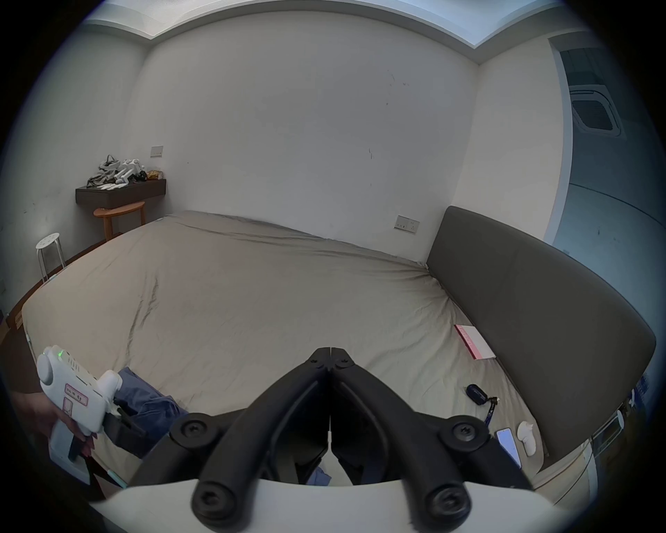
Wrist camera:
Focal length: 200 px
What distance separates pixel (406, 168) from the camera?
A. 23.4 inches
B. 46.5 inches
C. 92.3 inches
B. 46.5 inches
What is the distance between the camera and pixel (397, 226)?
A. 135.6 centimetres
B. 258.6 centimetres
A. 135.6 centimetres
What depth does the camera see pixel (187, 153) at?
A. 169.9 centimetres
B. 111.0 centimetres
B. 111.0 centimetres
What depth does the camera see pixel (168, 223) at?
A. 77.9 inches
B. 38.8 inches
B. 38.8 inches
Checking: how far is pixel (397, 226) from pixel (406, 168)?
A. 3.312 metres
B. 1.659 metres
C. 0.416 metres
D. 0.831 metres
C. 0.416 metres
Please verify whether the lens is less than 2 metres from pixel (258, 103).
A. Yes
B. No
A. Yes
